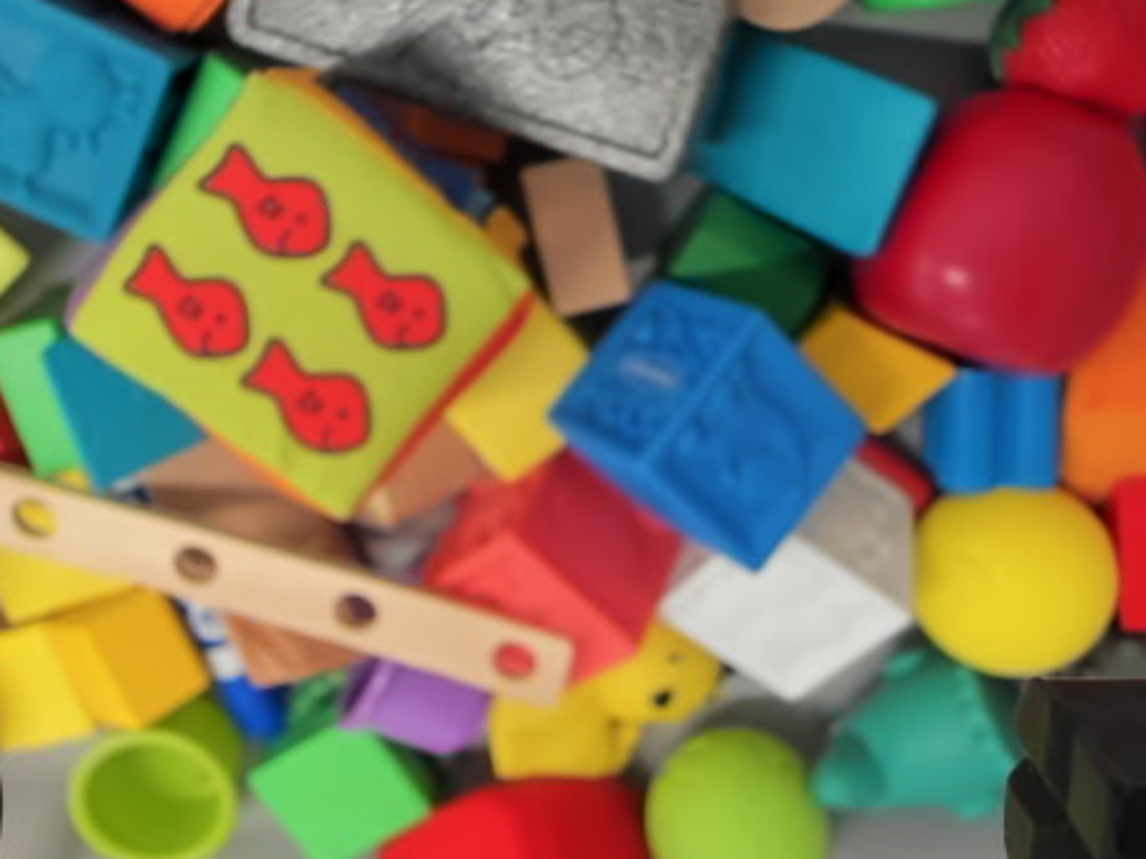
If the grey eraser is nudged a bit to the right in the camera view, does the horizontal gap between it and the yellow ball shrink?
(A) no (B) yes
B
To correct an aim that landed on the yellow ball when the grey eraser was the target, which way in the image should it move, right or left?
(A) right (B) left
B
Sliding the camera sideways to get the red apple out of the shot quickest, which way should it move, left or right?
(A) left (B) right
A
Horizontally in the camera view, the space between the blue cube at (711,416) and the holed wooden bar lies on which side of the blue cube at (711,416), left or right?
(A) left (B) right
A
After spinning the image half a turn, is the red apple on the left-hand side?
(A) yes (B) no
A
